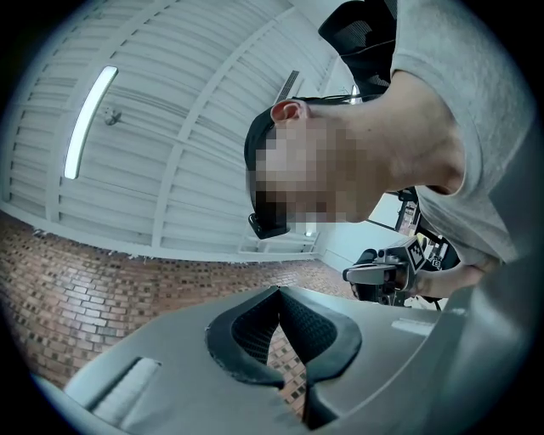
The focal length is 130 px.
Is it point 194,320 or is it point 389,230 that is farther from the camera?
point 389,230

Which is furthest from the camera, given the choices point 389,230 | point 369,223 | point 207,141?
point 369,223

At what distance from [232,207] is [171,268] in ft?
4.045

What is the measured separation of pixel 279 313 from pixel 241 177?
2.068 metres

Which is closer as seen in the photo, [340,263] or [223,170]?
[223,170]

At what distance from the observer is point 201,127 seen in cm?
140.4

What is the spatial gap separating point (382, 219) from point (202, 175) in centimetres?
346.1

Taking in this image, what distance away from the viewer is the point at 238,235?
2201 mm

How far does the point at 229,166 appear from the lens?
180.1cm

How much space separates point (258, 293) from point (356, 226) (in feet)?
10.423

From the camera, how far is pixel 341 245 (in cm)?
279.5

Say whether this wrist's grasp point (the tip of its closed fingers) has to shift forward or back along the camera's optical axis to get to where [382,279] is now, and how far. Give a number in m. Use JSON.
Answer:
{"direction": "forward", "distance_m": 0.068}

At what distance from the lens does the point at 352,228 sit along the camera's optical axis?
2.698 m

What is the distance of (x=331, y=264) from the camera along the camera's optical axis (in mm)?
2859

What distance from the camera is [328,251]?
298.7 centimetres

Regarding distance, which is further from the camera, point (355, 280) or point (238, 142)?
point (238, 142)

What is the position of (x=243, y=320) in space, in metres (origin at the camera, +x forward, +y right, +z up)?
(0.065, -0.018, -0.063)

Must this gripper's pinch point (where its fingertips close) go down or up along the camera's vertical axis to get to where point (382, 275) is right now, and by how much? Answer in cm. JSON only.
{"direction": "down", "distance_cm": 5.2}

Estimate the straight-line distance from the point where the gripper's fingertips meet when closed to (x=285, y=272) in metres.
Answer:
2.040

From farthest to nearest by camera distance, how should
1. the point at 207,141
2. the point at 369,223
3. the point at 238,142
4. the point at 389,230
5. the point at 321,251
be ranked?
1. the point at 321,251
2. the point at 369,223
3. the point at 389,230
4. the point at 238,142
5. the point at 207,141

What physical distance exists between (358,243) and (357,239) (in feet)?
0.321

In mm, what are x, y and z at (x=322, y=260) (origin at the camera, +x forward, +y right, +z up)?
(3042, 1239, -1092)

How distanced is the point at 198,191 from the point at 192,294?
1321 millimetres

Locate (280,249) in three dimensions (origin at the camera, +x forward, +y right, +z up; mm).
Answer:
(2507, 128, -639)

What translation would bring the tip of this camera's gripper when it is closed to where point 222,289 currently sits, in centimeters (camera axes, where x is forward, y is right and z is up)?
(103.0, -52.4, -67.1)

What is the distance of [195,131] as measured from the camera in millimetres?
1369

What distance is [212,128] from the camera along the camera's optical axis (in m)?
1.487
